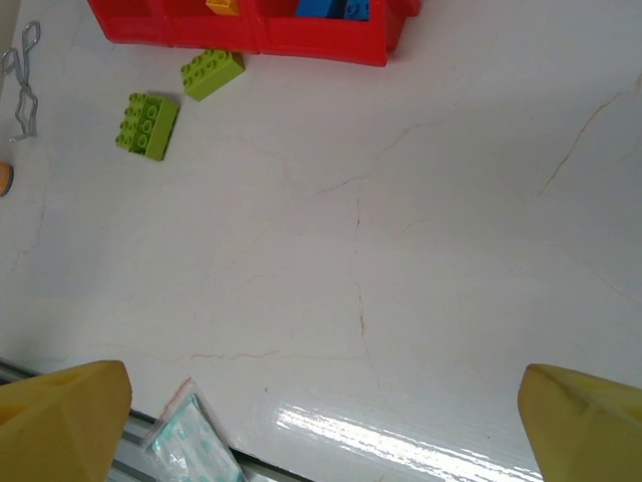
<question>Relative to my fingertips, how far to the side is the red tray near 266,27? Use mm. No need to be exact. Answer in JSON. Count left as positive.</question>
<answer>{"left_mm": 46}</answer>
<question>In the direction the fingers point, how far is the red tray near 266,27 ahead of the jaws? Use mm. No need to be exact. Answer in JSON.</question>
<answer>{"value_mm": 282}</answer>
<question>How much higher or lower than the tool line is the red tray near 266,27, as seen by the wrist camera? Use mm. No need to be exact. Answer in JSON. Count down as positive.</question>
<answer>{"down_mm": -84}</answer>
